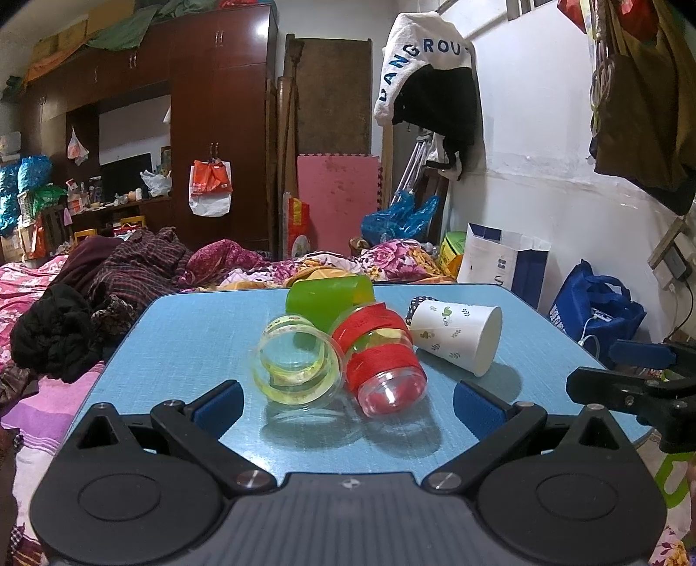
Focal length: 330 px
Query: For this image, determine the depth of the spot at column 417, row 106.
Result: The camera is 1119 millimeters from the spot at column 417, row 106.
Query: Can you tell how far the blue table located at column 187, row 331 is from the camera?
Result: I'd say 347 millimeters.
